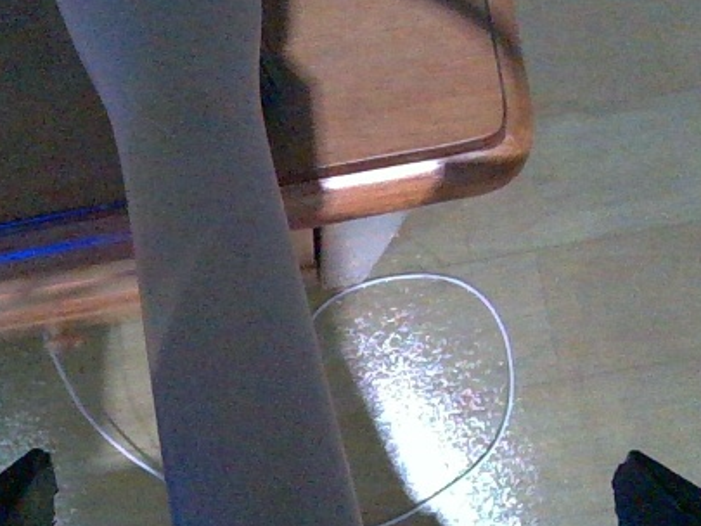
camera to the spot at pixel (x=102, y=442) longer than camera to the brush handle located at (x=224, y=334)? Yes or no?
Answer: yes
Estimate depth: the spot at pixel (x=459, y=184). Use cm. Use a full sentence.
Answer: The spot at pixel (x=459, y=184) is at a depth of 17.3 cm.
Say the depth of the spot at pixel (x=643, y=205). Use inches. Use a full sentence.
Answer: Measured from the camera, the spot at pixel (x=643, y=205) is 28.3 in away.
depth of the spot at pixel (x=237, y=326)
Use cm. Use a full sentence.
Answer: From the lens, the spot at pixel (x=237, y=326) is about 9.1 cm away.
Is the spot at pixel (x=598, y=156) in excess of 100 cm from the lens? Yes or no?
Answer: no
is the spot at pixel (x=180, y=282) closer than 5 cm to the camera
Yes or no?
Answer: no
